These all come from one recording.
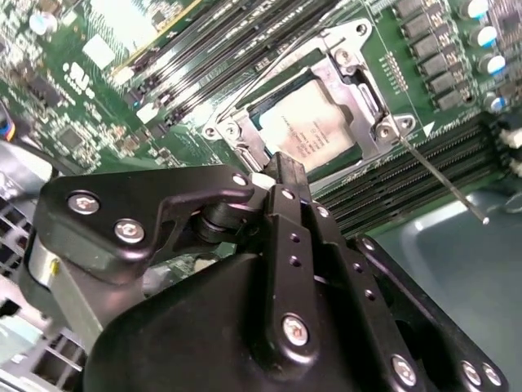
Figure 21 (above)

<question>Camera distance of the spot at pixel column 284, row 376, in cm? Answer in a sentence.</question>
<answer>It's about 6.1 cm away.</answer>
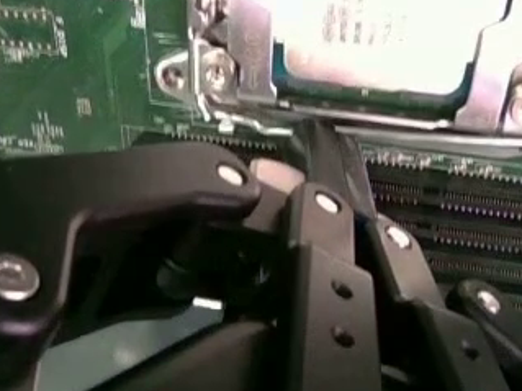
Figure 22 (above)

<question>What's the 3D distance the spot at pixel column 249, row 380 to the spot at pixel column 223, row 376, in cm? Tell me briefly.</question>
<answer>~0.3 cm</answer>
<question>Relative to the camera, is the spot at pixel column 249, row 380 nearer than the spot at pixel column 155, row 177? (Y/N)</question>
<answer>Y</answer>
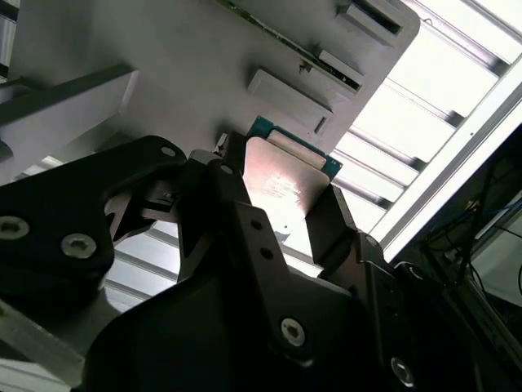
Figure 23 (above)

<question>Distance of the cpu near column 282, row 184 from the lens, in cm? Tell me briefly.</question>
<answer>About 15.6 cm.</answer>
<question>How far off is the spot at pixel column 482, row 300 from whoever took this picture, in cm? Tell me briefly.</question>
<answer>Depth: 99.2 cm.</answer>
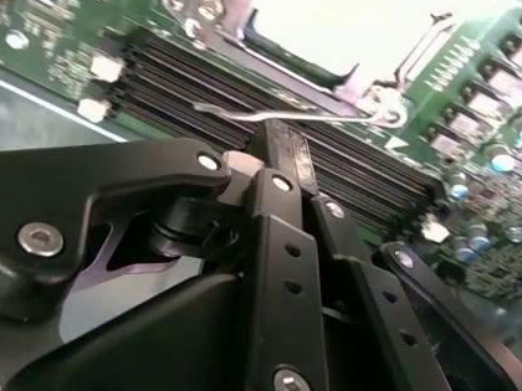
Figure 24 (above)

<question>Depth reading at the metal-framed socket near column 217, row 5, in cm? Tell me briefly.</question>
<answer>About 17.0 cm from the camera.</answer>
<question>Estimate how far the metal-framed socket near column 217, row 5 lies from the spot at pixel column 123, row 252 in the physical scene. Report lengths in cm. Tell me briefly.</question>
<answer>About 10.2 cm.</answer>
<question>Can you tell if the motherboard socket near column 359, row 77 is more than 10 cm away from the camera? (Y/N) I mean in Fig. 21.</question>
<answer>Y</answer>
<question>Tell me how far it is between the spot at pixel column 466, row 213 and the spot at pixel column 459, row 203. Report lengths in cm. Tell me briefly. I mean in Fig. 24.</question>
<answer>Just about 0.8 cm.</answer>
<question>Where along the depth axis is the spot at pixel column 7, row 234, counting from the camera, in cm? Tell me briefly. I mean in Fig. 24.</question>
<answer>Around 7.0 cm.</answer>
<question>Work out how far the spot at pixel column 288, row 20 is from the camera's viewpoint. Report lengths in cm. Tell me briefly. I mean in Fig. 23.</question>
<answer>Depth: 19.4 cm.</answer>
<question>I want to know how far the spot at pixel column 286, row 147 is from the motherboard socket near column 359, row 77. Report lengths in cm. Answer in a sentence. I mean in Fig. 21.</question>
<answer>The distance is about 5.2 cm.</answer>
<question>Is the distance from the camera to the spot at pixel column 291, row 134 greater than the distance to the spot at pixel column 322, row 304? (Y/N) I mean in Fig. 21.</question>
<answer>Y</answer>
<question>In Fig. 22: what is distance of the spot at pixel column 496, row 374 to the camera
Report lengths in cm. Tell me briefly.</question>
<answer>About 9.4 cm.</answer>
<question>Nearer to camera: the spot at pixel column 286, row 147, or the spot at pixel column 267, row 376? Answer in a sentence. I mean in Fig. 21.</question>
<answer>That's the spot at pixel column 267, row 376.</answer>
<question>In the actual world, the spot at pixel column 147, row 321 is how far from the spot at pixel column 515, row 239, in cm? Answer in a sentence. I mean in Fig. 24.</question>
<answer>I get 20.2 cm.</answer>
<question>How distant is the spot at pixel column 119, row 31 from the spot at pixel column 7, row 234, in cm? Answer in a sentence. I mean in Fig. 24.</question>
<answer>They're about 13.6 cm apart.</answer>
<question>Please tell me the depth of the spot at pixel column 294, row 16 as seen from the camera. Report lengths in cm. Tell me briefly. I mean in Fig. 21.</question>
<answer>Looks like 15.3 cm.</answer>
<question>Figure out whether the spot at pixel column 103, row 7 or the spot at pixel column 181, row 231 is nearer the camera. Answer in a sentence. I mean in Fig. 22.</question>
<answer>Pretty sure it's the spot at pixel column 181, row 231.</answer>
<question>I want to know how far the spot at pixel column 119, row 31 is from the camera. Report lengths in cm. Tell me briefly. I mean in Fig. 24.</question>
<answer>Around 18.6 cm.</answer>
